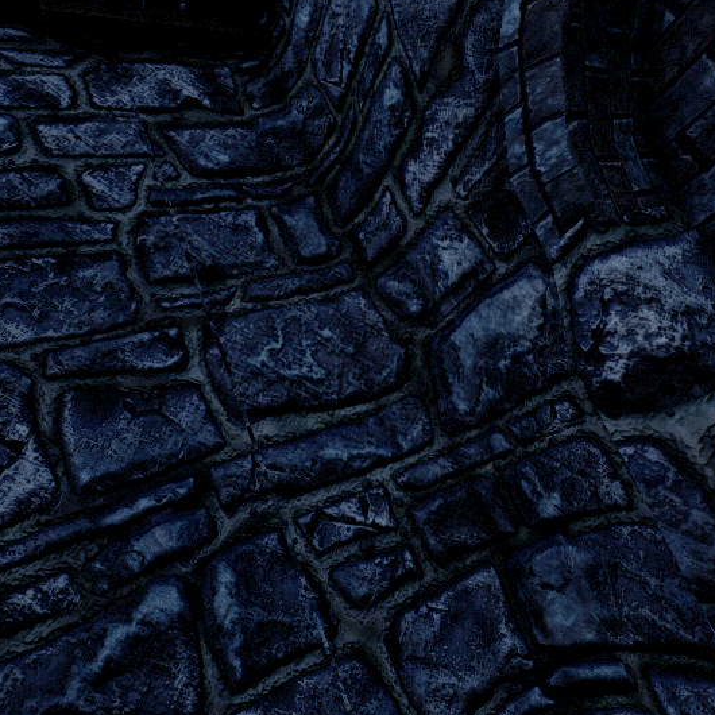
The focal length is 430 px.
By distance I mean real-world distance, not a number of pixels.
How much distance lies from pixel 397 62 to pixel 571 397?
2.09m

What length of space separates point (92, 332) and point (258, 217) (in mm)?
1349

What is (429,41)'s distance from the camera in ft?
7.29

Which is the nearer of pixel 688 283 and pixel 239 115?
pixel 688 283

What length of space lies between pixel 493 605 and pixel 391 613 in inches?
24.1

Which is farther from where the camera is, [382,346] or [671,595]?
[382,346]

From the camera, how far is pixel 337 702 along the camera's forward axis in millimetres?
2049

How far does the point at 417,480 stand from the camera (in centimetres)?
266

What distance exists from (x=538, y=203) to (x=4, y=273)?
2733 mm

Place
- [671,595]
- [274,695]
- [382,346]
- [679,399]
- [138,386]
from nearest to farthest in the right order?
[679,399] < [671,595] < [274,695] < [138,386] < [382,346]

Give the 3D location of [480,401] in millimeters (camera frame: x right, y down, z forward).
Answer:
(735, 259, 2559)

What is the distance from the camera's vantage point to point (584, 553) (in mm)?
2183

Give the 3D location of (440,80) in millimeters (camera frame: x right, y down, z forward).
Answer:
(434, -1444, 2225)

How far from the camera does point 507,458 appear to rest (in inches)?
97.7

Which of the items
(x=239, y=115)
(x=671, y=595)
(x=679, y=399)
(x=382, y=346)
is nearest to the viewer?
(x=679, y=399)

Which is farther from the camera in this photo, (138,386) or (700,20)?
(138,386)

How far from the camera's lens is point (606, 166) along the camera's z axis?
172 centimetres

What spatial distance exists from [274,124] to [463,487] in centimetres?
310

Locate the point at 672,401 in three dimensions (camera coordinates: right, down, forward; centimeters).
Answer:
(106, 15, 144)

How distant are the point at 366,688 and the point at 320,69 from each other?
12.7ft

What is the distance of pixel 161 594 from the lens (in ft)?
6.52

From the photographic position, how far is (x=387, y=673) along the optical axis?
85.4 inches

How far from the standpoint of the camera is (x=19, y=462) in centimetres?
201
